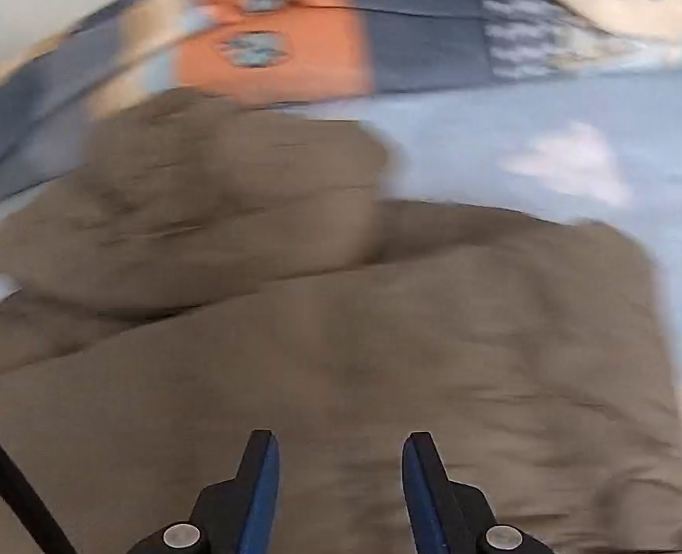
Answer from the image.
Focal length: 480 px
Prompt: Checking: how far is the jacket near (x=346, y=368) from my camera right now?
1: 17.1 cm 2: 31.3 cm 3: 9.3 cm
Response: 1

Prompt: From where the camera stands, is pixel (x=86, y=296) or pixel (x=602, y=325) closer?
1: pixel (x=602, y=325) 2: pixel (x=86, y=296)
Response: 1

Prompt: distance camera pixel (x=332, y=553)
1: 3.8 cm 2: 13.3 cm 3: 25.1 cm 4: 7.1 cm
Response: 2

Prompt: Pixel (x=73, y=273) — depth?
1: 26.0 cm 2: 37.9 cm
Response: 1

